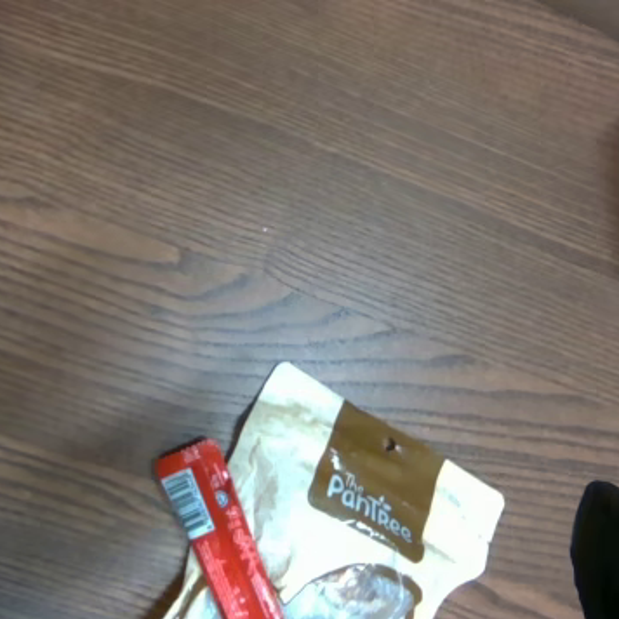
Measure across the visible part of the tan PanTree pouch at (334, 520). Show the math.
Actual span ≈ 13.7 cm
Endpoints: (231, 458), (450, 590)
Span in pixels = √((450 - 231)² + (590 - 458)²) = 256 px
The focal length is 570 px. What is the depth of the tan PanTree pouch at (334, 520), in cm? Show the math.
Depth = focal length × actual span / span in pixels = 570 × 13.7 / 256 = 30.5 cm
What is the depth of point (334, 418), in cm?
31.0
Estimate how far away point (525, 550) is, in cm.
33.1
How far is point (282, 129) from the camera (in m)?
0.33
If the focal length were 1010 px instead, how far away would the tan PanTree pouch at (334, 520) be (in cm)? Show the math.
Depth = focal length × actual span / span in pixels = 1010 × 13.7 / 256 = 54.1 cm
